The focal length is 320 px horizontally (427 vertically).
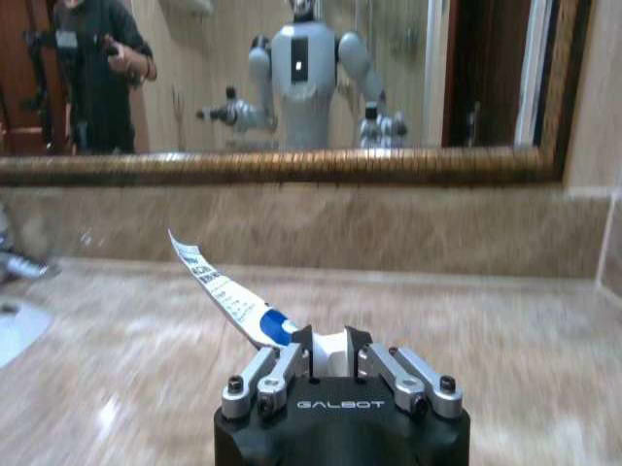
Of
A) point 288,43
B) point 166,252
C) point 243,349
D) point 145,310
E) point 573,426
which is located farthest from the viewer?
point 288,43

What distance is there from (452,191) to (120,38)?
165.3 centimetres

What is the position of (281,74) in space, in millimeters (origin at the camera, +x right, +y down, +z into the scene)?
(-139, -516, 1327)

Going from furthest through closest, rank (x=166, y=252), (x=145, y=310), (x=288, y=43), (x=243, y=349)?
(x=288, y=43) → (x=166, y=252) → (x=145, y=310) → (x=243, y=349)

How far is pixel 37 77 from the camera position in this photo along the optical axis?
179.6 centimetres

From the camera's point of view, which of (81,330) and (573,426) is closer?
(573,426)

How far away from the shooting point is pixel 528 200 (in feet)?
1.689

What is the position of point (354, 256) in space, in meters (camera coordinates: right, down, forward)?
(0.076, 0.027, 0.600)

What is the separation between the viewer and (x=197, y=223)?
2.163 ft

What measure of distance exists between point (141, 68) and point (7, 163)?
958 millimetres

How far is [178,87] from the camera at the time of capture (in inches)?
89.64

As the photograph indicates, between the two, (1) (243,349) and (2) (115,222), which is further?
(2) (115,222)

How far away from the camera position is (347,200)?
0.584 metres

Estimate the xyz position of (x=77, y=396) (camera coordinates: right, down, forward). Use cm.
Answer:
(-29.0, 14.6, 38.2)

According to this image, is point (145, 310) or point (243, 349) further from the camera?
point (145, 310)

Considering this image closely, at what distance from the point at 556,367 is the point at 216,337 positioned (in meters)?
0.452

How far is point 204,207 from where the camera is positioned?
0.651 meters

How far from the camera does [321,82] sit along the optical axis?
4.223ft

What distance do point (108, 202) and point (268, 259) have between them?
38.4 cm

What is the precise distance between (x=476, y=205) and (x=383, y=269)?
0.179m

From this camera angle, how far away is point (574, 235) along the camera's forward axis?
507mm

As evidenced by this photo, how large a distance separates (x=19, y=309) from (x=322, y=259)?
55.0cm

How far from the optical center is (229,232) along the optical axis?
25.55 inches
